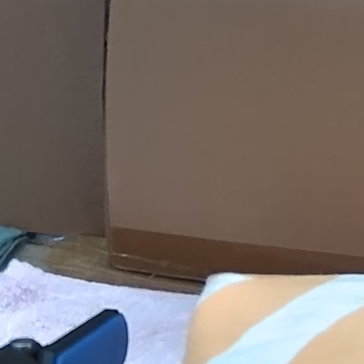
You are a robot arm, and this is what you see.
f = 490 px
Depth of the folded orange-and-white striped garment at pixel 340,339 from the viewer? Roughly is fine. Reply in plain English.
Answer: In camera coordinates, the folded orange-and-white striped garment at pixel 340,339 has a depth of 14 centimetres.
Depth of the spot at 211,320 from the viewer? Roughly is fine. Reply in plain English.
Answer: In camera coordinates, the spot at 211,320 has a depth of 17 centimetres.
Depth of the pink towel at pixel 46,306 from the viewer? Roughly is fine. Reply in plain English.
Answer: In camera coordinates, the pink towel at pixel 46,306 has a depth of 23 centimetres.
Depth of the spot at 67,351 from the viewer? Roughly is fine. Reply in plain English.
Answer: In camera coordinates, the spot at 67,351 has a depth of 10 centimetres.
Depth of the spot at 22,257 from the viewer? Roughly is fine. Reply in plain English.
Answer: In camera coordinates, the spot at 22,257 has a depth of 30 centimetres.
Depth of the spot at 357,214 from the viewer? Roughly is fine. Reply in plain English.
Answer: In camera coordinates, the spot at 357,214 has a depth of 24 centimetres.
